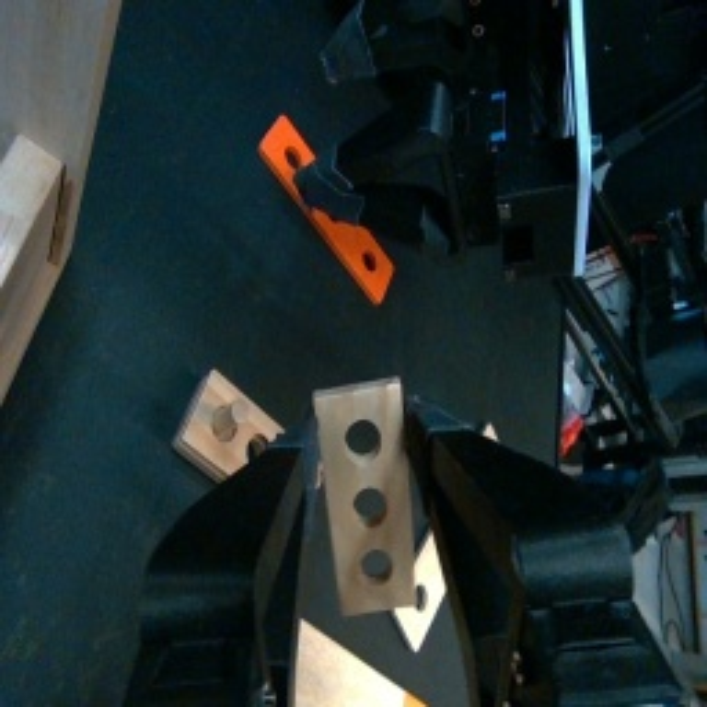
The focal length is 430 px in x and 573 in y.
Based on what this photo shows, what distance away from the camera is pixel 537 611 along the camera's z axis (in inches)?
2.83

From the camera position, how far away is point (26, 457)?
0.18 meters

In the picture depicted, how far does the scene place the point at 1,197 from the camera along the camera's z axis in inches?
4.96

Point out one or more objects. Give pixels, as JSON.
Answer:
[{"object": "three-holed block", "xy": [363, 520]}]

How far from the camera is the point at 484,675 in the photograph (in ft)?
0.33
